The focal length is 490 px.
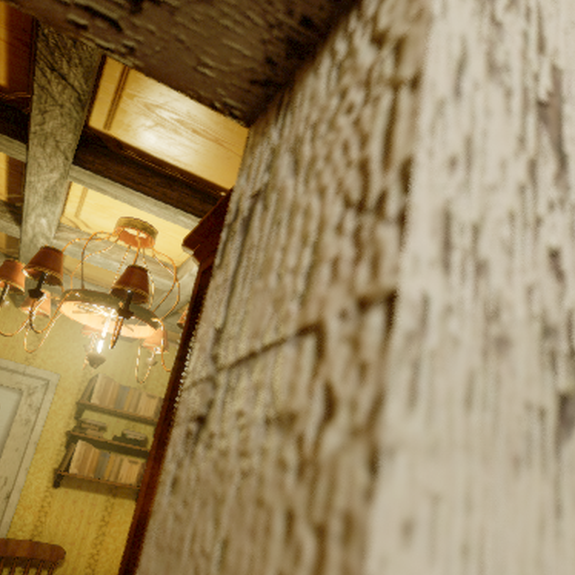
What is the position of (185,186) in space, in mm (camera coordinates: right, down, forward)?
(-433, -408, 2035)

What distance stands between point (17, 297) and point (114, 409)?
3.76ft

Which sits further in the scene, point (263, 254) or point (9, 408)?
point (9, 408)

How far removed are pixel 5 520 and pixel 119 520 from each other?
2.82 ft

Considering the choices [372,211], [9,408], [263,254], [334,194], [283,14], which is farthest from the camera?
[9,408]

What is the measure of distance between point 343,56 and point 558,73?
4.4 inches

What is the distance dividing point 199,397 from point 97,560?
4.27 meters

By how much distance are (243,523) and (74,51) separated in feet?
4.69

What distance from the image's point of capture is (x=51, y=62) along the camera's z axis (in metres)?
1.36

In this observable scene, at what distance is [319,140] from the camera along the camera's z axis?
29 centimetres

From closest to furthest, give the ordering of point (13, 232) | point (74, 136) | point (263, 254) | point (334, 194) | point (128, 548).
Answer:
1. point (334, 194)
2. point (263, 254)
3. point (128, 548)
4. point (74, 136)
5. point (13, 232)

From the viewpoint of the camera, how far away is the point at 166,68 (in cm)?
39

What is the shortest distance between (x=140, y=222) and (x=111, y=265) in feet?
1.51

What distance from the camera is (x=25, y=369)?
3764mm

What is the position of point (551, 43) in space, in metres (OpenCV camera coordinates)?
(0.13, -0.12, 0.27)

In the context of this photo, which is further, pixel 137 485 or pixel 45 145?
pixel 137 485

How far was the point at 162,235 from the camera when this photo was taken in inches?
98.8

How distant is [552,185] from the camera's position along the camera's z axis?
0.78ft

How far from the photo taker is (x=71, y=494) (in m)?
3.74

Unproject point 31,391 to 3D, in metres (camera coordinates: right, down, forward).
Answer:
(-2.09, 0.85, 3.79)

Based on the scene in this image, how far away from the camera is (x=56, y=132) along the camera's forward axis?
1.65m

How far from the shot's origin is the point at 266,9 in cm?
34

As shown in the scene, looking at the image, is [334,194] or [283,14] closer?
[334,194]
